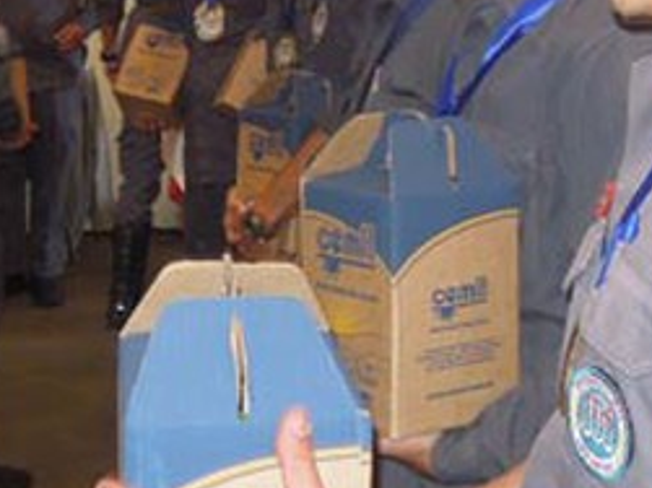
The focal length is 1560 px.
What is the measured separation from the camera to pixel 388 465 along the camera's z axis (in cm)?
215

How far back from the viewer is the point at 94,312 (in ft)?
18.2

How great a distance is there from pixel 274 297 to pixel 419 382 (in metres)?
0.74

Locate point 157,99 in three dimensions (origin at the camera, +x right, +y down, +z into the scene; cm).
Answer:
(-51, -43, 468)

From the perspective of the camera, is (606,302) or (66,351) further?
(66,351)

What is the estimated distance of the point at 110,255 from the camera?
6299 millimetres

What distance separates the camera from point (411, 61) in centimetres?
242

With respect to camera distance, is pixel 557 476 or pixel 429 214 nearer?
pixel 557 476

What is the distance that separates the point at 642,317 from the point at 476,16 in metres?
1.09

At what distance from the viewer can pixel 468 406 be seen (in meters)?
1.93

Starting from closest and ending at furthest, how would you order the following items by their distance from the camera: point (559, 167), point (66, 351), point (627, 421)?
point (627, 421), point (559, 167), point (66, 351)

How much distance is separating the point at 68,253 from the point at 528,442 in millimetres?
4469

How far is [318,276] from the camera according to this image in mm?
2013

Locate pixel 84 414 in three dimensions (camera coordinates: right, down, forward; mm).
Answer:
(-696, 488, 4553)

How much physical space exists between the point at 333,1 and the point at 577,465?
2.50 metres

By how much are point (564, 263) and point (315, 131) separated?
1304mm

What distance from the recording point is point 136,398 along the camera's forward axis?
1073 mm

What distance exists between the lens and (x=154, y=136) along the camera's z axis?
17.6 ft

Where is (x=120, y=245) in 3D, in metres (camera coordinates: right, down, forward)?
(-0.71, 0.00, 5.39)

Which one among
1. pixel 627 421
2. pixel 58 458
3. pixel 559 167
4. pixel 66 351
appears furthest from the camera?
pixel 66 351

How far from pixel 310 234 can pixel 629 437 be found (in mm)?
1007

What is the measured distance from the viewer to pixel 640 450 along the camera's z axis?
1061mm

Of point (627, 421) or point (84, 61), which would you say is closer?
point (627, 421)
